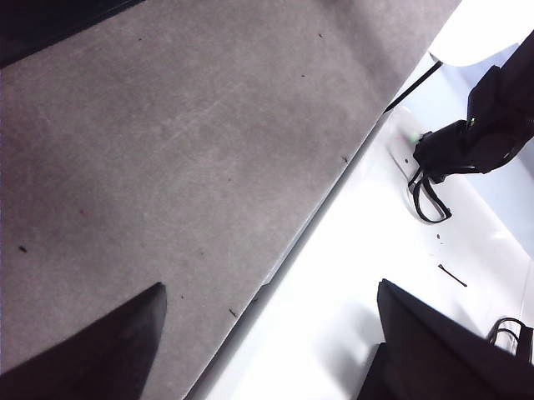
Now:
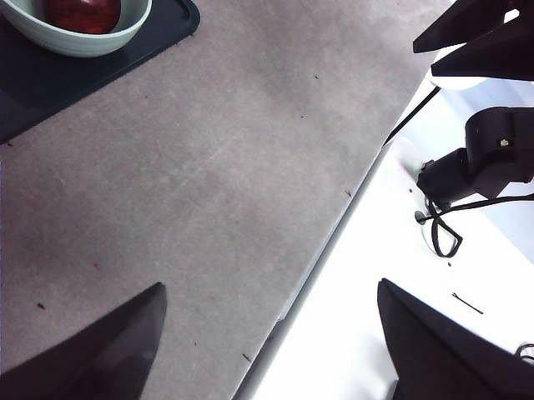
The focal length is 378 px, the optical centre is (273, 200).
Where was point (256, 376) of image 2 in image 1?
[241, 332]
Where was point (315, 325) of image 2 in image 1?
[303, 287]
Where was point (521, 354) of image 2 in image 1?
[499, 327]
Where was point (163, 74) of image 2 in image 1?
[159, 17]
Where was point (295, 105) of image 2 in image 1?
[297, 63]
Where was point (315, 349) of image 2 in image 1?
[301, 310]
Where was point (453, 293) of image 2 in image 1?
[439, 265]
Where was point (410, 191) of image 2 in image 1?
[406, 161]
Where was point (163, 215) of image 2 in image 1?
[154, 166]
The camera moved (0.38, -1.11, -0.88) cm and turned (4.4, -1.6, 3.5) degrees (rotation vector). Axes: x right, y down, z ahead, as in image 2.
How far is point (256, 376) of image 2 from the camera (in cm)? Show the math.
Match in image 1: (241, 332)
Lens distortion: small
Without the rotation = (241, 332) rotated by (-4.4, 1.6, -3.5) degrees = (260, 367)
Parallax in y = 367 - 376 = -9 px, too small to triangulate
Depth by eye ≈ 31.6 cm
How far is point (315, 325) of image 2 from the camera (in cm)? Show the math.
Match in image 1: (303, 287)
Lens distortion: small
Without the rotation = (303, 287) rotated by (-4.4, 1.6, -3.5) degrees = (321, 316)
Parallax in y = 316 - 325 = -9 px, too small to triangulate
Depth by eye ≈ 35.8 cm
